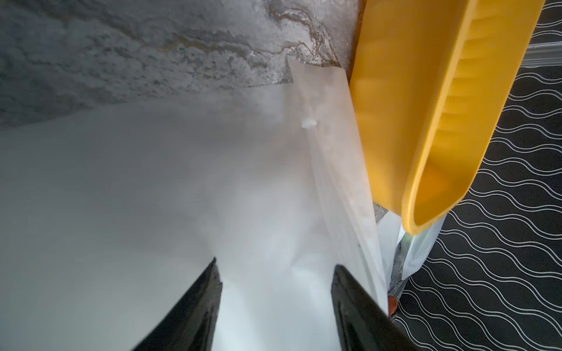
### Would a 0.03 m advance of the TCP along its approach vector fall short of the yellow tray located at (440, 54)?
Yes

### Relative to the claw's center line in the wrist camera, how far up or down is the yellow tray? I need it in m. Just the number. Positive means up.
+0.090

### is the gripper right of the yellow tray
No

